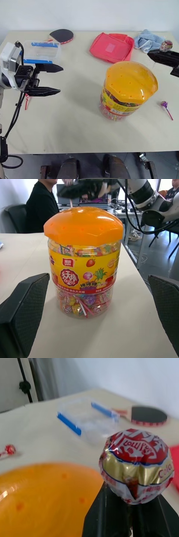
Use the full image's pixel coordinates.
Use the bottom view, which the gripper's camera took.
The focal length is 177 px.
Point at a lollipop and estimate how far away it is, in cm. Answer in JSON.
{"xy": [135, 465], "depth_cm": 6.0}
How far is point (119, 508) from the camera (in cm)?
6.5
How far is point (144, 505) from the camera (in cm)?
6.7
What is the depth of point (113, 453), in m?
0.063
